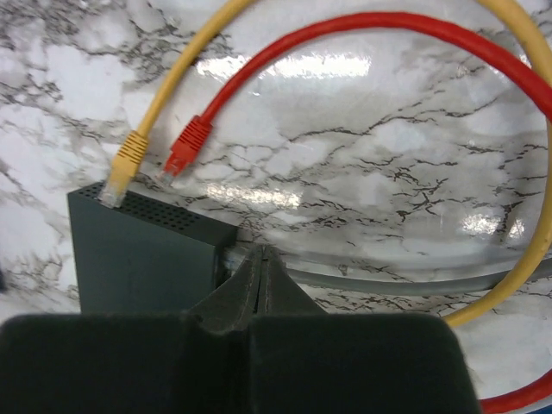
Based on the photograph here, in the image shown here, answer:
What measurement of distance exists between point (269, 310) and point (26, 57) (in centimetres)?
22.6

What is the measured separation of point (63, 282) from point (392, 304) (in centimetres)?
25.3

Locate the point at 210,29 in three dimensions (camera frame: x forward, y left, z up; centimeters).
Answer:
(15.5, 3.2, 8.3)

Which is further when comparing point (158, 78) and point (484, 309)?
point (158, 78)

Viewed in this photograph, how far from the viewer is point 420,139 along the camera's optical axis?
0.142 m

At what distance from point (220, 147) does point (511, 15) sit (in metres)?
0.130

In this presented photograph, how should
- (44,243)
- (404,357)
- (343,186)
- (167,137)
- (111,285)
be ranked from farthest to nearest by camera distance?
(44,243), (111,285), (167,137), (343,186), (404,357)

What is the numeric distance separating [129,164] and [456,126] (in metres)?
0.156

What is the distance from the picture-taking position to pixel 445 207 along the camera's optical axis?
0.485ft

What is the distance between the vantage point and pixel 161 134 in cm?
18.7

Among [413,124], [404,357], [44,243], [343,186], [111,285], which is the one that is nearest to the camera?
[404,357]

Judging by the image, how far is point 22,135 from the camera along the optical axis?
0.747 ft

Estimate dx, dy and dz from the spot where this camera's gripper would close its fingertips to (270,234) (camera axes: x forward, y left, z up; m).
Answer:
(0.036, -0.002, 0.006)

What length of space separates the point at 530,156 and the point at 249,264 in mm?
116

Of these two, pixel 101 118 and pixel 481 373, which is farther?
pixel 101 118

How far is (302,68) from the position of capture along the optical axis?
149mm

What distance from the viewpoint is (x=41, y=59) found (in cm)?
19.9

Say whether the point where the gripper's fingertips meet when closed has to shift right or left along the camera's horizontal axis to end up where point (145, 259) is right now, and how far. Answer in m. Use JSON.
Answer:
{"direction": "left", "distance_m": 0.068}

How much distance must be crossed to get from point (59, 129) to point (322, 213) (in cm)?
17.5

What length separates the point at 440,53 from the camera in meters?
0.129

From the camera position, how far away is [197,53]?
0.163 m

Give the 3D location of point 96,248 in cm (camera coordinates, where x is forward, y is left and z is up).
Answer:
(20.1, 10.9, -2.4)

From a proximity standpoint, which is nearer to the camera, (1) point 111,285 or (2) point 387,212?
(2) point 387,212

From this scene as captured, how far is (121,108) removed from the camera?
191 mm

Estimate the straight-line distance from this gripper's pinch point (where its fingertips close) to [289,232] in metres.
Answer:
0.034

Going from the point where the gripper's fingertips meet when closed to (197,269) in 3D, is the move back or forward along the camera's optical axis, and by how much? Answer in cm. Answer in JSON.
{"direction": "forward", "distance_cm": 2.9}

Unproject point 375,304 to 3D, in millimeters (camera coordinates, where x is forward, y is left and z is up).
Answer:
(176, -51, -50)
